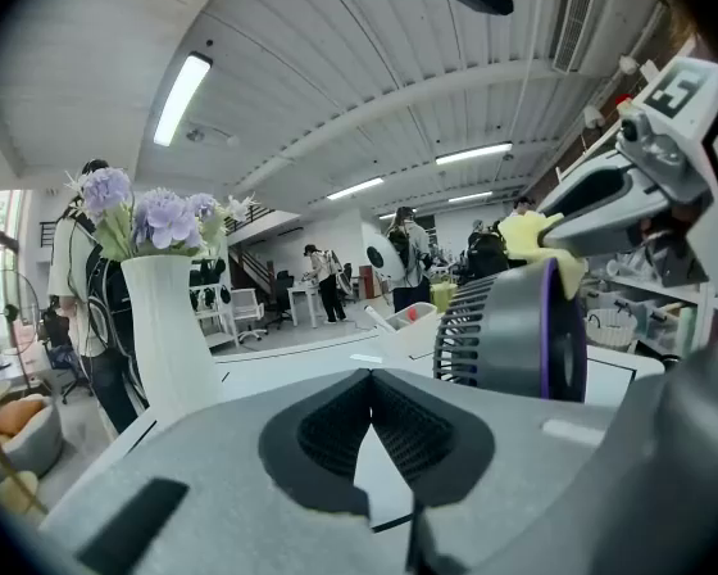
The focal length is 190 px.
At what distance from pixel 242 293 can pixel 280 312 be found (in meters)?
1.12

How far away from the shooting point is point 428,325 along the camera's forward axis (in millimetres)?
399

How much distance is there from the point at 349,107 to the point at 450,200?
3.93 meters

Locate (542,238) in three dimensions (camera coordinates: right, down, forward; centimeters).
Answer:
(14.4, -3.7, 11.2)

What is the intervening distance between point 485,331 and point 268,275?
18.971ft

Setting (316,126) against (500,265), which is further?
(316,126)

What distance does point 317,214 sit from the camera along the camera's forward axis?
5.04 meters

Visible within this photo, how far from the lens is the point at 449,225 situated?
16.058ft

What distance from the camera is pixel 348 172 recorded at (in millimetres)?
3534

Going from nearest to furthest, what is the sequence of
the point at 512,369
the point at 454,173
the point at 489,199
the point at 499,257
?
the point at 512,369 < the point at 499,257 < the point at 454,173 < the point at 489,199

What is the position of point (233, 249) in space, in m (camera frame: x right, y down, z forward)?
(-3.819, -1.100, 5.307)

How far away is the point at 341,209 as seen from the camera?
16.192 ft

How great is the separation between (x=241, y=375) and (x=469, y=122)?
368.9 cm

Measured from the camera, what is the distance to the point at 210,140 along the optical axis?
1820mm

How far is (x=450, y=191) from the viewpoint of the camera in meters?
4.63

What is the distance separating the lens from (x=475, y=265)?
151.3 cm

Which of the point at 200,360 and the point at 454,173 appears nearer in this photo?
the point at 200,360

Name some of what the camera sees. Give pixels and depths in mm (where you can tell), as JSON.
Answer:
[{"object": "fan", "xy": [510, 335], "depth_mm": 84}, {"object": "vase", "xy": [172, 335]}, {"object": "cloth", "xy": [535, 235], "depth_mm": 116}]
